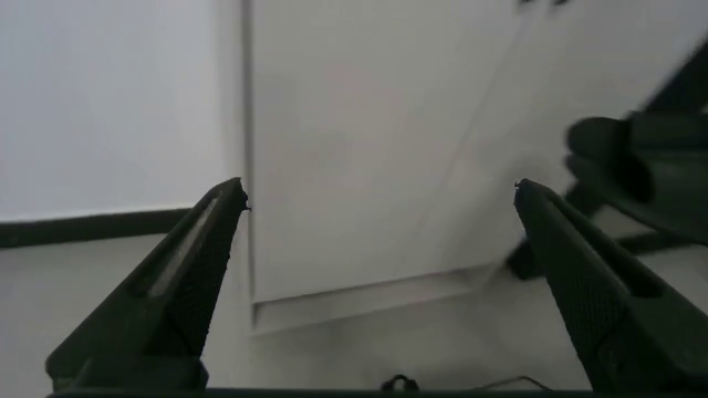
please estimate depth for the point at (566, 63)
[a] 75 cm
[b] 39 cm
[b] 39 cm
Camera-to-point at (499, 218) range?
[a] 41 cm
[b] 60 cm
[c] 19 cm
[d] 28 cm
[b] 60 cm
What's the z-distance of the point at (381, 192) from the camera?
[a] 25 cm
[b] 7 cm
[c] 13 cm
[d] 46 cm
[d] 46 cm
